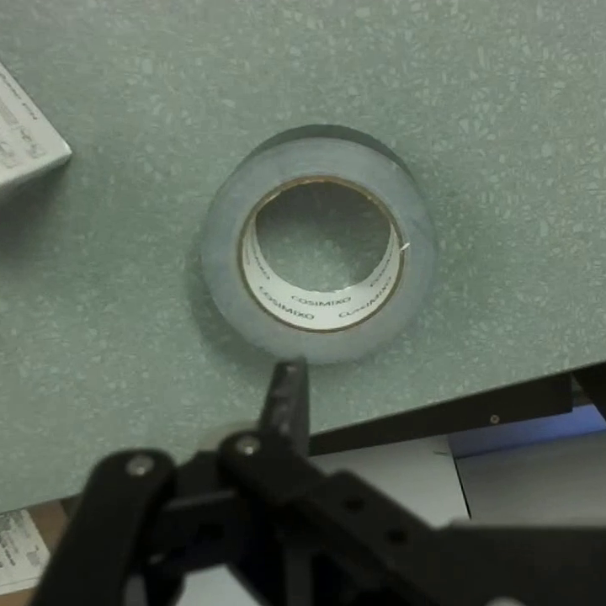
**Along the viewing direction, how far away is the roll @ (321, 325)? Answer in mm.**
The roll @ (321, 325) sits about 315 mm away.

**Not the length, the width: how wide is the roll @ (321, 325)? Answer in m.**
It's about 0.113 m across.

